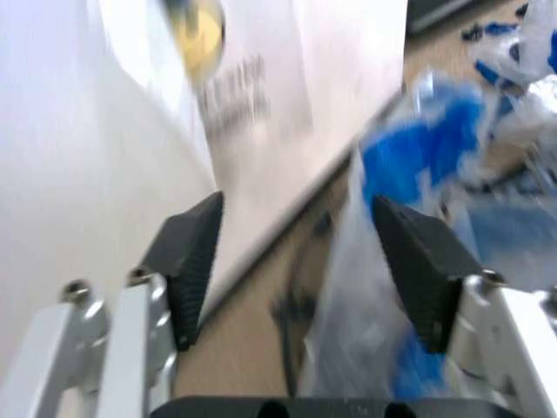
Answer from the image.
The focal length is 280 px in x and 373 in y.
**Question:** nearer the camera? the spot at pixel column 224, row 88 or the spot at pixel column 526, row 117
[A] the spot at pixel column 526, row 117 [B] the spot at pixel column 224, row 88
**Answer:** [B]

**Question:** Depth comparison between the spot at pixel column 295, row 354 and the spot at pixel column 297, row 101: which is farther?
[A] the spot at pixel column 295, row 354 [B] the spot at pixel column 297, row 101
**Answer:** [A]

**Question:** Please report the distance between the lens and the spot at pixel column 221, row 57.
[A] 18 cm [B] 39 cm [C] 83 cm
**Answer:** [B]

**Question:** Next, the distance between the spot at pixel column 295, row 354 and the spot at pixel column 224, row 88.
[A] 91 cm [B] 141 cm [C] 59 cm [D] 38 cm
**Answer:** [D]

